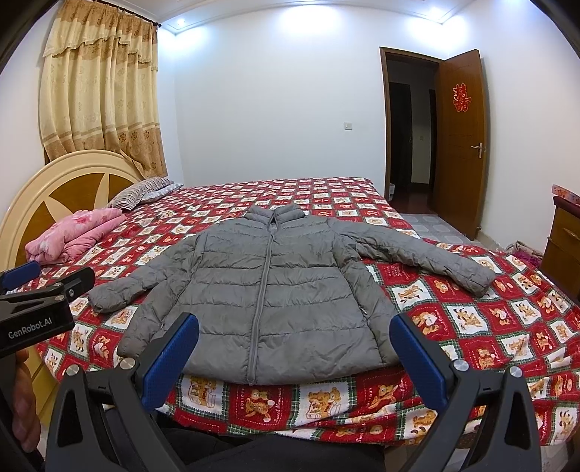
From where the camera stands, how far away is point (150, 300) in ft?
1.271

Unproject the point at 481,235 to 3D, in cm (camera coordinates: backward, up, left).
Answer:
(-174.6, 4.0, -195.6)

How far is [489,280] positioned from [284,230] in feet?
1.932

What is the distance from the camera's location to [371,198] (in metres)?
1.067

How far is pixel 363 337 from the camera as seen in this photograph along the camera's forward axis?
31.5 centimetres

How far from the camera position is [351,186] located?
1292 millimetres

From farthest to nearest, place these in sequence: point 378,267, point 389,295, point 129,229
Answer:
point 129,229 > point 378,267 > point 389,295

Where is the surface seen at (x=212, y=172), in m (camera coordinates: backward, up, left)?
(-2.618, 0.781, 0.938)

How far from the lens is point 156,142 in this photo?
1.885 m

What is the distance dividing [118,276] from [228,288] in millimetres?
403

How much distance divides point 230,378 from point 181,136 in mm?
2907

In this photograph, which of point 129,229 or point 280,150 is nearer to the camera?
point 129,229

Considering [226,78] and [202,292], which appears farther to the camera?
[226,78]

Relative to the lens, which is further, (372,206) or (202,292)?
(372,206)

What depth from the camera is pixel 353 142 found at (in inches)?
92.33

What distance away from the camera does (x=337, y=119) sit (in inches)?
89.09

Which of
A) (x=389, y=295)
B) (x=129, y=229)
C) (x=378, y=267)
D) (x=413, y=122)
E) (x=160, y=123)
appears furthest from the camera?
(x=413, y=122)

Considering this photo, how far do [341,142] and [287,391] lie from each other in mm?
2504

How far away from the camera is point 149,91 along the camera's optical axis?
5.335ft

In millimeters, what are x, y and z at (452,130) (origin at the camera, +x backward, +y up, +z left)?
(-1943, 1239, -1853)

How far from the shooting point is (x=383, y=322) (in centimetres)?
32.5

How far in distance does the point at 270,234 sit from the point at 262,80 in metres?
2.274

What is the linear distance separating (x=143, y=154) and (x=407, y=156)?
412.6cm
